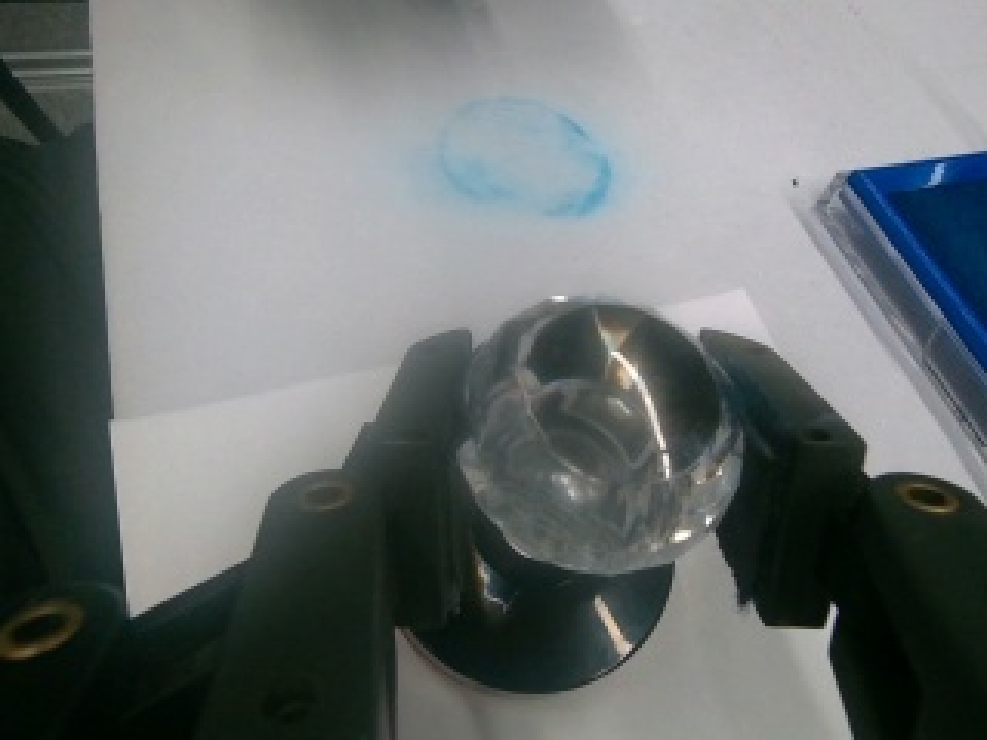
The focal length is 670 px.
The faceted crystal ball: how wide?
(a) 5.9 cm (b) 3.4 cm
(b) 3.4 cm
At what distance from the camera does the faceted crystal ball appear?
(a) 8.1 cm (b) 4.8 cm (c) 13.5 cm (d) 2.9 cm
(a) 8.1 cm
